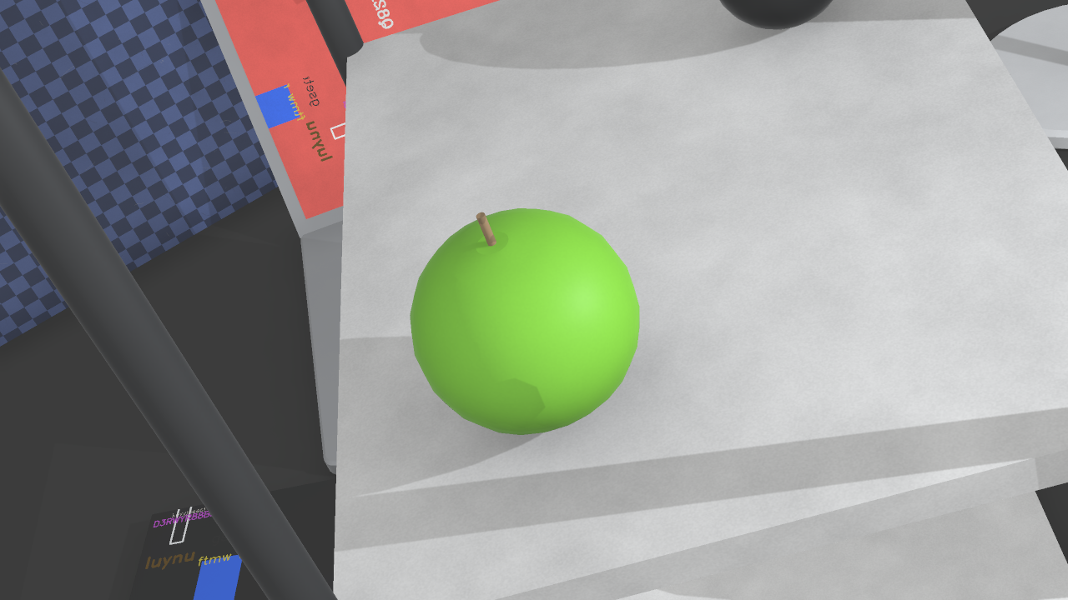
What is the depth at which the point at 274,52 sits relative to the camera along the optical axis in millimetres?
1009

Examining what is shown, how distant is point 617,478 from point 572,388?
0.030 meters

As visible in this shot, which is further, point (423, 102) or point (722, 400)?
point (423, 102)

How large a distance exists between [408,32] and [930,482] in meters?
0.336

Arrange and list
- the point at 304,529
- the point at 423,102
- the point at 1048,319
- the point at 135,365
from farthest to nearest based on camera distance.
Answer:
the point at 304,529 → the point at 423,102 → the point at 1048,319 → the point at 135,365

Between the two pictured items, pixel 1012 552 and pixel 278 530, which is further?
pixel 1012 552

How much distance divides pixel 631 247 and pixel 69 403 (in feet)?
2.009

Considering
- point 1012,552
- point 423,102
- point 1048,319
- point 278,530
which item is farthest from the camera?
point 1012,552

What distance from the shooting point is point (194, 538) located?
2.815 ft

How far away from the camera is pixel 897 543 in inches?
28.01

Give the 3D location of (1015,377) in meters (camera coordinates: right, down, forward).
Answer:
(0.129, 0.021, 0.409)

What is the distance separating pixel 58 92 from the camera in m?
1.008

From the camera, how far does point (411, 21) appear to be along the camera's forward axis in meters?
1.007

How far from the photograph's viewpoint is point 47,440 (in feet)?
3.219

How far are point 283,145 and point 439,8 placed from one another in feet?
0.455

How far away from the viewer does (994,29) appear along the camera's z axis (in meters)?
0.998

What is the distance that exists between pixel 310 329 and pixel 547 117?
1.421 feet

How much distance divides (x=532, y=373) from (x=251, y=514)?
85 mm

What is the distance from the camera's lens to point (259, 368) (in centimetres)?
97.0

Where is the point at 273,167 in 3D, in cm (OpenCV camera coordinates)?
(-17.5, -8.9, 103.0)

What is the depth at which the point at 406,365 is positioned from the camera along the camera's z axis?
1.601 feet

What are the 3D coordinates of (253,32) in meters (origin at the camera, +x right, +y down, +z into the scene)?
(-0.184, -0.175, 1.005)

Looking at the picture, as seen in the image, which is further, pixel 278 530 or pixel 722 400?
pixel 722 400
